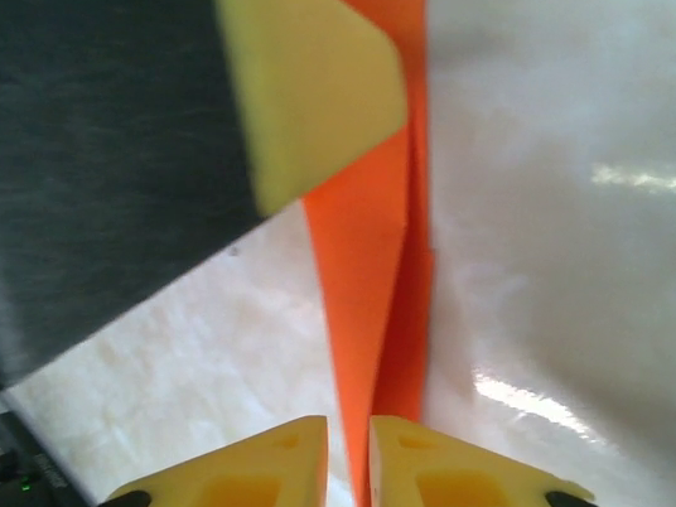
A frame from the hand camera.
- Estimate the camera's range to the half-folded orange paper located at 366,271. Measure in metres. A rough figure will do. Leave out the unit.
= 0.14
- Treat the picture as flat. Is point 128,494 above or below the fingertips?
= below
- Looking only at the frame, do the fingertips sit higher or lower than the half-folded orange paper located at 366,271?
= lower
